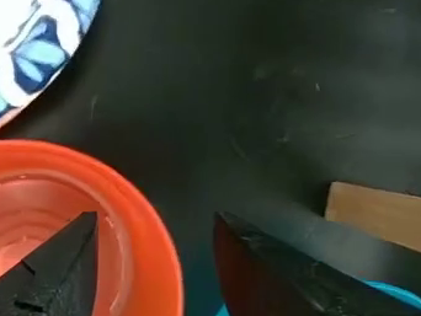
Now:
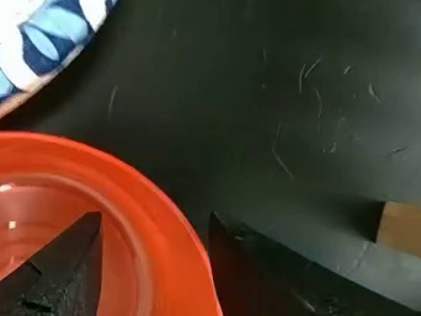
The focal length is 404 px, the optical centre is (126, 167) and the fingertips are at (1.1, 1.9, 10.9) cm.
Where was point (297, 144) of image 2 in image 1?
[255, 135]
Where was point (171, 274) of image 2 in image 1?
[147, 257]
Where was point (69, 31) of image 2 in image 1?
[50, 59]
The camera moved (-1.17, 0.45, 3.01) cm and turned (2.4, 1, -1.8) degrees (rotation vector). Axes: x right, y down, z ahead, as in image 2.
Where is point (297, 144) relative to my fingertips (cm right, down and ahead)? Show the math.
Match in image 1: (255, 135)
Lens distortion: small
Without the rotation = (255, 135) rotated by (-2.4, -1, 1.8) degrees = (248, 156)
Shift in x = 248 - 297 = -49 px
Pixels from centre = 248 - 126 = 122 px
Depth = (focal length * move right - pixels from centre * move ahead) / shift = (404 * (-1.17) - 122 * 3.01) / (-49) = (-472.68 - 367.22) / (-49) = -839.9 / (-49) = 17.1 cm
Right of the camera = (x - centre x) * depth / focal length = (297 - 126) * 17.1 / 404 = 7.2 cm
Down from the camera = (y - centre y) * depth / focal length = (144 - 167) * 17.1 / 404 = -1.0 cm
Offset = (right, down, depth) - fingertips = (7.2, -1.0, 17.1) - (1.1, 1.9, 10.9) = (6.1, -2.9, 6.2) cm
If I closed now, would that point be between the fingertips? no
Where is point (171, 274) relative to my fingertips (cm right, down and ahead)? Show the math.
Match in image 1: (147, 257)
Lens distortion: small
Without the rotation = (147, 257) rotated by (-2.4, -1, 1.8) degrees = (137, 275)
Shift in x = 137 - 171 = -34 px
Pixels from centre = 137 - 126 = 11 px
Depth = (focal length * move right - pixels from centre * move ahead) / shift = (404 * (-1.17) - 11 * 3.01) / (-34) = (-472.68 - 33.11) / (-34) = -505.79 / (-34) = 14.9 cm
Right of the camera = (x - centre x) * depth / focal length = (171 - 126) * 14.9 / 404 = 1.7 cm
Down from the camera = (y - centre y) * depth / focal length = (274 - 167) * 14.9 / 404 = 3.9 cm
Offset = (right, down, depth) - fingertips = (1.7, 3.9, 14.9) - (1.1, 1.9, 10.9) = (0.6, 2.0, 4.0) cm
If I closed now, would that point be between the fingertips? no
